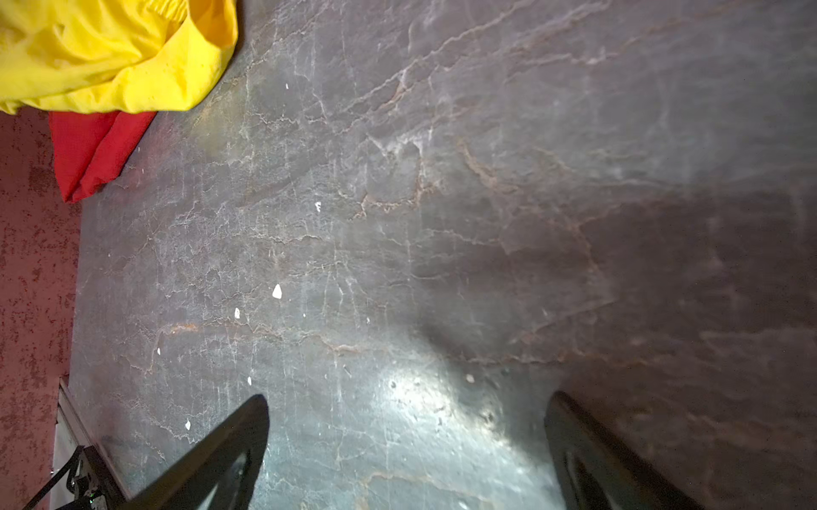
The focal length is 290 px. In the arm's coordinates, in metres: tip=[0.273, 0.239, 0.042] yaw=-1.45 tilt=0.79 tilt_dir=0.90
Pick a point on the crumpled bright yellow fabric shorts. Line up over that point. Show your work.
Crumpled bright yellow fabric shorts: pixel (111, 58)
Going straight down, the gripper lands at: (441, 383)
Gap right in the picture ~ -0.290 m
Gap up in the picture ~ 0.218 m
Picture right, in the arm's axes = (cos(yaw), sin(yaw)) = (cos(-1.45), sin(-1.45)) = (0.121, -0.993)
Picture up, in the arm's axes = (-sin(yaw), cos(yaw)) = (0.993, 0.121)
Move = gap right * picture right + gap up * picture up = -0.290 * (0.121, -0.993) + 0.218 * (0.993, 0.121) = (0.181, 0.314) m
Target = tip + move = (0.273, 0.239) + (0.181, 0.314) = (0.454, 0.553) m
Distance to move = sqrt(0.181**2 + 0.314**2) = 0.362 m
Lined up before moving (within 0.02 m)? 0.362 >= 0.02, so no
